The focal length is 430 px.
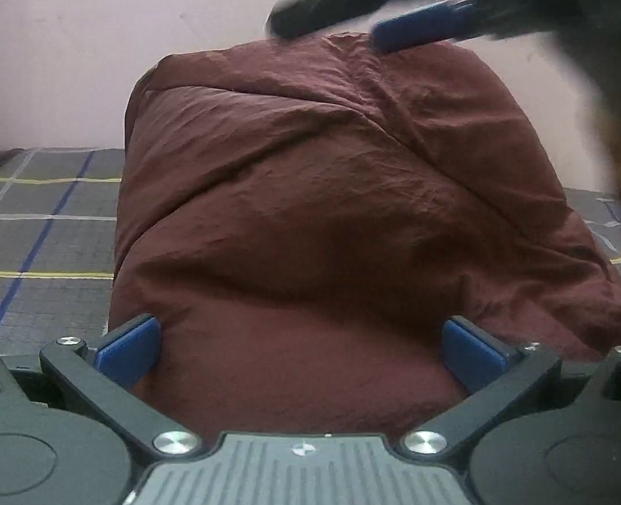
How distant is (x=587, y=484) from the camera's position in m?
0.047

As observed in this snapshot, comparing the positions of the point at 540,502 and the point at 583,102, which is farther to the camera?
the point at 583,102

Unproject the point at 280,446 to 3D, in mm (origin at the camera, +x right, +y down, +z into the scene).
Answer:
(-5, 31, 64)

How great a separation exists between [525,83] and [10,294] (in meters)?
0.763

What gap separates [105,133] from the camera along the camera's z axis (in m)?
0.589

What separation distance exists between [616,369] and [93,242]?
41.8 centimetres

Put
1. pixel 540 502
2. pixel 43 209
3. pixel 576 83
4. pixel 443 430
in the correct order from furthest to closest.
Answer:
pixel 576 83, pixel 43 209, pixel 443 430, pixel 540 502

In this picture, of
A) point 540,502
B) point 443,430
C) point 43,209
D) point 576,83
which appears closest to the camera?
point 540,502

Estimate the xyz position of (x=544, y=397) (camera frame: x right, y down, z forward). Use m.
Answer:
(0.053, 0.034, 0.083)

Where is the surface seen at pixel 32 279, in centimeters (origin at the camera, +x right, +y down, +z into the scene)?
(-24.8, 2.9, 32.2)

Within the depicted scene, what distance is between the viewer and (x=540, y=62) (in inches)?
23.15

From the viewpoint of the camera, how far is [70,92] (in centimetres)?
55.1

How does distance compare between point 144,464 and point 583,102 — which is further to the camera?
point 583,102

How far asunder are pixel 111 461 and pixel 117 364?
0.052m

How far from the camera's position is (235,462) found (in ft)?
0.195

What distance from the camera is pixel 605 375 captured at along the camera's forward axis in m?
0.074

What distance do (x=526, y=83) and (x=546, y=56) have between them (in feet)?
0.208

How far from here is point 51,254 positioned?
35.7 cm

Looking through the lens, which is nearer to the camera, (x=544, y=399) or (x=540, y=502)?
(x=540, y=502)

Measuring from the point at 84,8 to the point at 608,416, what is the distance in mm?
704

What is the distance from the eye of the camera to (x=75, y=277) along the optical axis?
0.333 meters

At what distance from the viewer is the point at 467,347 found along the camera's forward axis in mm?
117
